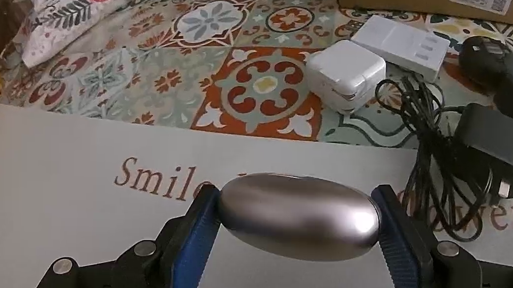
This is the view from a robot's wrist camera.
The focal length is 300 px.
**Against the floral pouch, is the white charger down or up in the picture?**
Down

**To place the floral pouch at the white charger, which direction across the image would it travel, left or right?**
Right

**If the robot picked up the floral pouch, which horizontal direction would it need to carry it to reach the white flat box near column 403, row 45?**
Right

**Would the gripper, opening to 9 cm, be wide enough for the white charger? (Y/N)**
Y

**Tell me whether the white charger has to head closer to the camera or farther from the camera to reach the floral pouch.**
Farther

